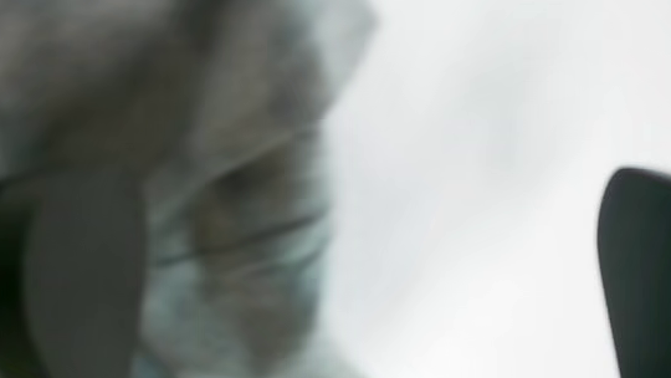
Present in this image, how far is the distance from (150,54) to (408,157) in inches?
3.77

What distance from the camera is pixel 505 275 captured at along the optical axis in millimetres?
269

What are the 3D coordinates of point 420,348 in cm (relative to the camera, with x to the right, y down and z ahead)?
(3.3, 6.1, 25.3)

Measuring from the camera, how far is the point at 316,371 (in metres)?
0.235

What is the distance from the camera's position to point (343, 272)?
24.2cm

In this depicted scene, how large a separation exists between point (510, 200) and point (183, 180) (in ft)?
0.423

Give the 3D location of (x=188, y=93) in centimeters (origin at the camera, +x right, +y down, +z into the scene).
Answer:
(-4.6, -2.9, 22.0)

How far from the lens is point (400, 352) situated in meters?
0.249

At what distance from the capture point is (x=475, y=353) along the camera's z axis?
0.861 ft

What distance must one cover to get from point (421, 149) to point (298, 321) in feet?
0.257

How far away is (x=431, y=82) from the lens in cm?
25.9

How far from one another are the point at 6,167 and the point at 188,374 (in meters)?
0.083

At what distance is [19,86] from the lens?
206mm

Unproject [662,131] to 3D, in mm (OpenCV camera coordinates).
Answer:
(148, -26, 304)

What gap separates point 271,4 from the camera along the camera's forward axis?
9.02 inches

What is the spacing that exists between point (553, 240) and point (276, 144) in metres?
0.125

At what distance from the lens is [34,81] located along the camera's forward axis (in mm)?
208

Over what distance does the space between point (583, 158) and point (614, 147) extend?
0.060 feet
